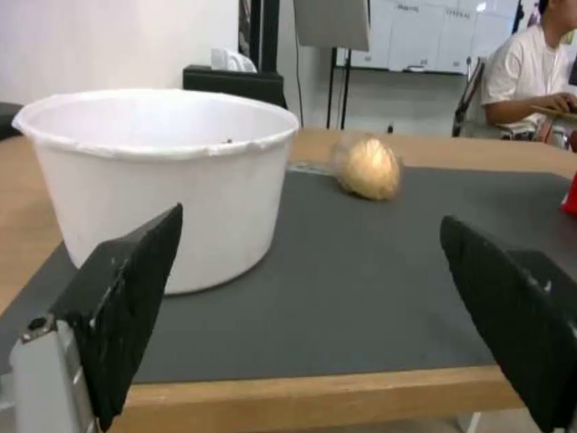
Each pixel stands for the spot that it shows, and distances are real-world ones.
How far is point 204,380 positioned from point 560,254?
0.425 metres

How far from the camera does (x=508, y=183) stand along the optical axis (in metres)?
0.603

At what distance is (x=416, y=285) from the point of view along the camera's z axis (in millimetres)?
319

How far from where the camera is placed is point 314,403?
22.3cm

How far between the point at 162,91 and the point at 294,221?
0.200m

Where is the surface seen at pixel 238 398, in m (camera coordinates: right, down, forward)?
(-0.033, 0.088, 0.213)

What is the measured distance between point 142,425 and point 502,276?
205 mm

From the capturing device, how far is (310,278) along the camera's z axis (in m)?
0.312

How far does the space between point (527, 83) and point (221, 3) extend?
75.10 inches

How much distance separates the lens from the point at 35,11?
2.264 ft

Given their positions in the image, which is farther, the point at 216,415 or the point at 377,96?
the point at 377,96

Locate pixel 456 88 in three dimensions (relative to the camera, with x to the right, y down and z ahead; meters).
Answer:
(1.610, -0.917, 3.219)

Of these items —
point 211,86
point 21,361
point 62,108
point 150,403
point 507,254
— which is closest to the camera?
point 21,361

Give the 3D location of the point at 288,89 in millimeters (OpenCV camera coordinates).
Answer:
(0, -838, 2974)

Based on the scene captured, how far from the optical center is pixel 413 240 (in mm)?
391

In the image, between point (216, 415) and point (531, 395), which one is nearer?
point (531, 395)

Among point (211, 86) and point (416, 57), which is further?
point (416, 57)

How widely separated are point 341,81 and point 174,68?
246.0 centimetres

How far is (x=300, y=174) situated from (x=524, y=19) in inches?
134.04

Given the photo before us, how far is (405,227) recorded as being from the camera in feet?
1.366

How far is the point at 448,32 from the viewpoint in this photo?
9.515 feet

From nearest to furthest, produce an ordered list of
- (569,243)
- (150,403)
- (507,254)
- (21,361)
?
(21,361)
(507,254)
(150,403)
(569,243)

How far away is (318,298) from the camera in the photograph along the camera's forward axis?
0.291 meters
